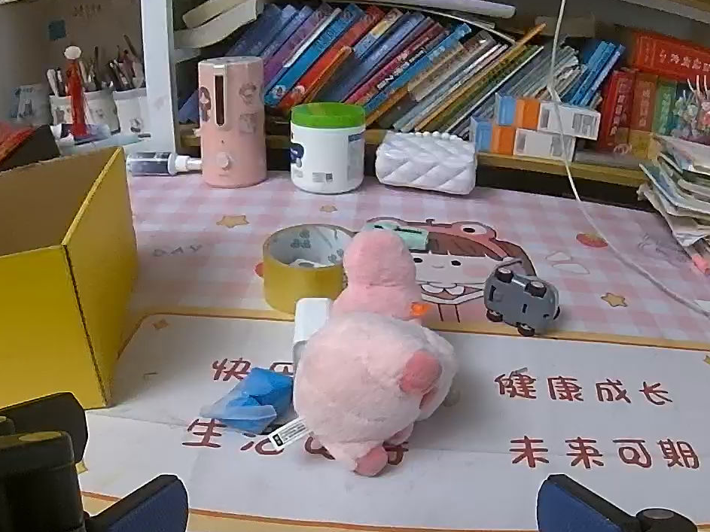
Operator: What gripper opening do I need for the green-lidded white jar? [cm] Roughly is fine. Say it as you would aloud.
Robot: nine centimetres
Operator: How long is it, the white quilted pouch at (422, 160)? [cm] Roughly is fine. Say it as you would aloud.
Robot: twelve centimetres
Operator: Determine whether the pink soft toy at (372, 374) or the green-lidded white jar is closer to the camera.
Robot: the pink soft toy
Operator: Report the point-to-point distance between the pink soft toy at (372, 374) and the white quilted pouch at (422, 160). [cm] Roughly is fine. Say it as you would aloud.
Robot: forty-five centimetres
